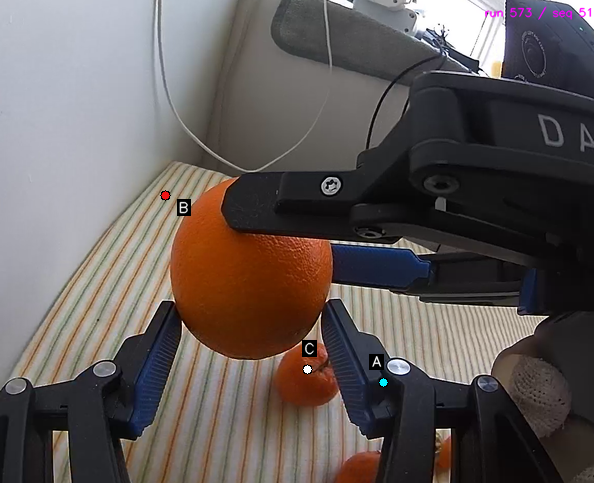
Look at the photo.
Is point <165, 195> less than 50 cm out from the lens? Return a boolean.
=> True
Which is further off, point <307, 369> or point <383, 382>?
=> That would be point <307, 369>.
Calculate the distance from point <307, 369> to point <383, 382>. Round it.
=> ~9 cm
